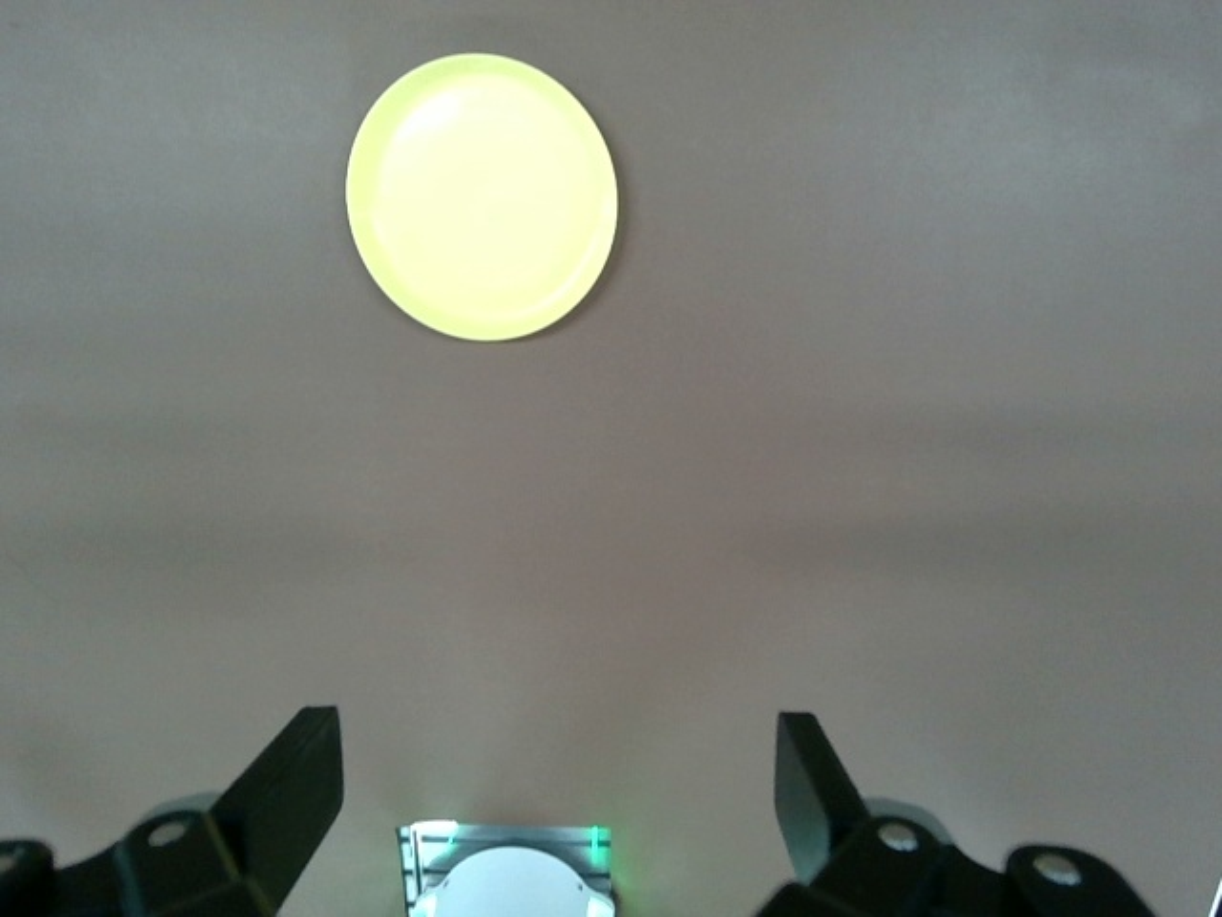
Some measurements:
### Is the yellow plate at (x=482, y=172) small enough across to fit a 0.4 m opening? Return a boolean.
true

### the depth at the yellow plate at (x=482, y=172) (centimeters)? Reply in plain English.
The camera is separated from the yellow plate at (x=482, y=172) by 50.9 cm.

